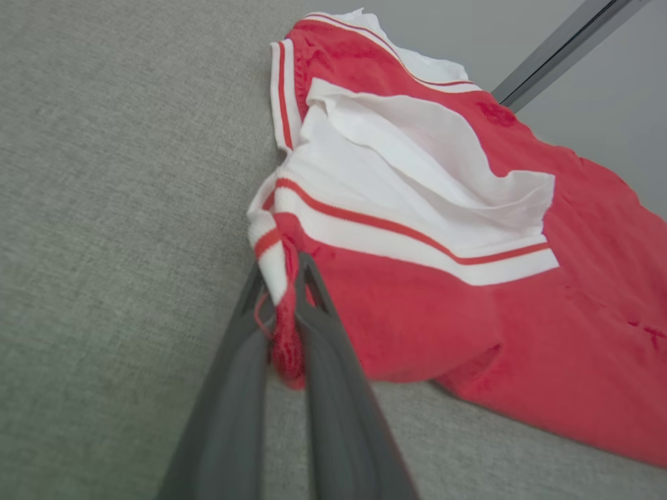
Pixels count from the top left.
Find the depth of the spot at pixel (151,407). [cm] Around 9.1 centimeters.
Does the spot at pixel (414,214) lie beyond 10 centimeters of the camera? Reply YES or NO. YES.
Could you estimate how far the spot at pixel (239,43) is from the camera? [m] Around 0.190 meters.
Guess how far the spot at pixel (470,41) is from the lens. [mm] Around 550 millimeters.
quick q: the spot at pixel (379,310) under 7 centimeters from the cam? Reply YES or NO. NO.
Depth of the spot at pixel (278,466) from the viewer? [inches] Around 3.9 inches.
